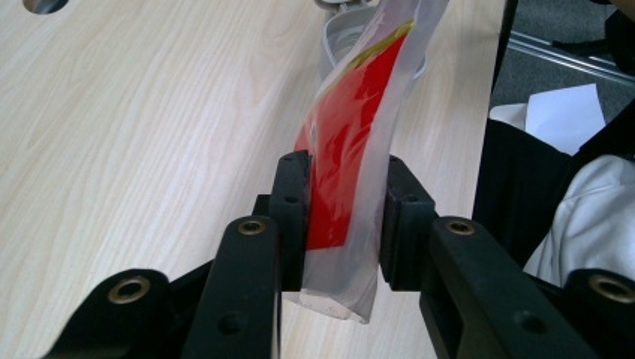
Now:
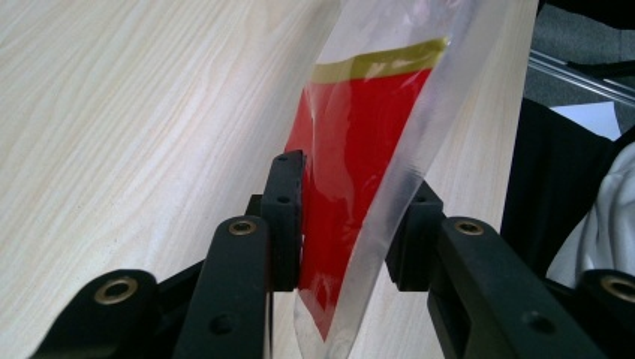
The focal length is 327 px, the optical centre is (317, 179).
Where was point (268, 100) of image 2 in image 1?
[259, 176]
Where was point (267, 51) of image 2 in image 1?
[254, 127]
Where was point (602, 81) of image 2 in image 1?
[588, 59]
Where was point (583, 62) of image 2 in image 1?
[568, 40]
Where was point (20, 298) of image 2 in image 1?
out of view
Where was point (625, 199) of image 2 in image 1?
[572, 231]
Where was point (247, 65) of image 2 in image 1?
[238, 142]
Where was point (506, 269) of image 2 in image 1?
on the gripper
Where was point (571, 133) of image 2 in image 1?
[535, 158]
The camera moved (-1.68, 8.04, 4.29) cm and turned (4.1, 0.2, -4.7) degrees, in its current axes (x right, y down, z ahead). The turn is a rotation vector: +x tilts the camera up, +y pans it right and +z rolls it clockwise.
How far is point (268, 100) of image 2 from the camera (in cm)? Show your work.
Match in image 1: (259, 176)
Lens distortion: small
Corrected for the turn = (259, 176) rotated by (-4.1, -0.2, 4.7) degrees = (257, 195)
Shift in y = 195 - 100 = 95 px
Pixels from centre = 195 - 179 = 16 px
Depth = (focal length * move down - pixels from centre * move ahead) / shift = (327 * 8.04 - 16 * 4.29) / 95 = (2629.08 - 68.64) / 95 = 2560.44 / 95 = 27.0 cm
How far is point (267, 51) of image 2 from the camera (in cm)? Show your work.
Match in image 1: (254, 127)
Lens distortion: small
Corrected for the turn = (254, 127) rotated by (-4.1, -0.2, 4.7) degrees = (257, 146)
Shift in y = 146 - 51 = 95 px
Pixels from centre = 146 - 179 = -33 px
Depth = (focal length * move down - pixels from centre * move ahead) / shift = (327 * 8.04 - (-33) * 4.29) / 95 = (2629.08 - (-141.57)) / 95 = 2770.65 / 95 = 29.2 cm
